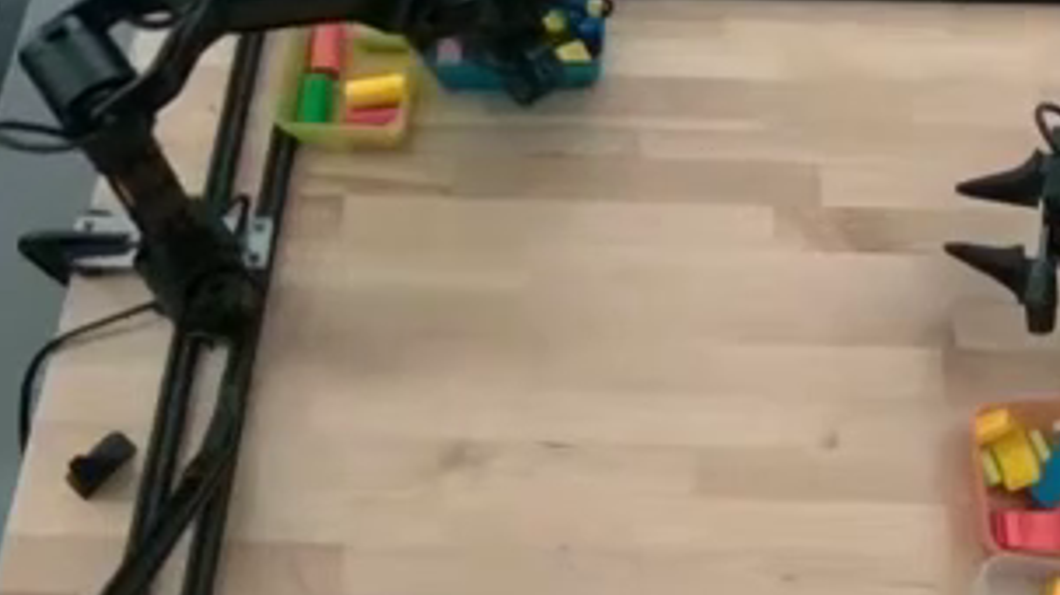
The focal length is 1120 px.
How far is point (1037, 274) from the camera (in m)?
0.900
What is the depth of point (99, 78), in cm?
69.6
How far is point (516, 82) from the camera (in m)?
1.033
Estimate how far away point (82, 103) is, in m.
0.695
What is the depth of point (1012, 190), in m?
0.988
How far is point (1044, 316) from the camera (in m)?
0.894
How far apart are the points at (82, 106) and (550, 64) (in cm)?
42.0
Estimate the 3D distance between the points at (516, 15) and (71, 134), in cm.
39.0
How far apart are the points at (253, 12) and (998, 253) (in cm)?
61.4
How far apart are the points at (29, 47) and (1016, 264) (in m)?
0.736
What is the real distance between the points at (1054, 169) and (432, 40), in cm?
52.0
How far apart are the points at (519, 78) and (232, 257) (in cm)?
29.2
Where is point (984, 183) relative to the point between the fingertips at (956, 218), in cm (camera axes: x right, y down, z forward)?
2.5, -3.1, 0.1
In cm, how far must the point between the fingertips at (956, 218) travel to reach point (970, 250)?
4.2
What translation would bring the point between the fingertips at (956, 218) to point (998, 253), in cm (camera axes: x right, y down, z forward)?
2.4, 2.7, -4.8
